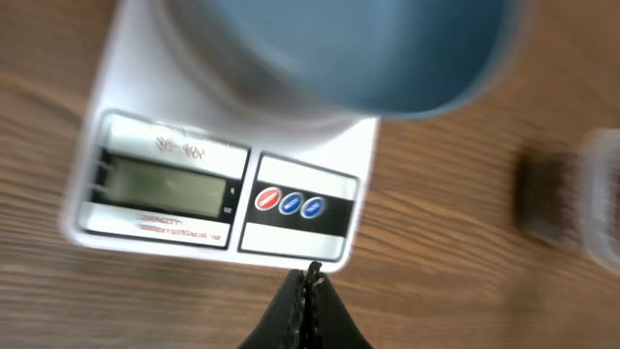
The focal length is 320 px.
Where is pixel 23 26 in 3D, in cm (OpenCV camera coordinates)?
(-13.4, -6.9, 14.5)

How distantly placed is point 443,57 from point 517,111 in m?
0.220

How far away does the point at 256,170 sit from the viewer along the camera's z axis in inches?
6.75

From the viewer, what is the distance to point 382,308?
23.2 centimetres

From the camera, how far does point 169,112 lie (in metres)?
0.151

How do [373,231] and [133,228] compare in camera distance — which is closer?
[133,228]

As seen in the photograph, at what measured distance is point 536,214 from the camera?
29.1 cm

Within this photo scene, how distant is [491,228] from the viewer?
0.294 meters

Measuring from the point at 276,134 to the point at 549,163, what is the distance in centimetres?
26.5

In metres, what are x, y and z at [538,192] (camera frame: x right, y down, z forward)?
(0.211, 0.016, 0.289)

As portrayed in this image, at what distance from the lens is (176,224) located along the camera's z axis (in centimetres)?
15.7

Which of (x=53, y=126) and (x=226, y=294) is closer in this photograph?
(x=53, y=126)

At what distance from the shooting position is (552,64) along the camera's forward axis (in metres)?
0.356

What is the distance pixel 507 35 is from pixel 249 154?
5.29 inches

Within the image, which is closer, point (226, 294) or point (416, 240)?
point (226, 294)

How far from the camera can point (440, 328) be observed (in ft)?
0.850

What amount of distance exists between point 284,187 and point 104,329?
114 mm
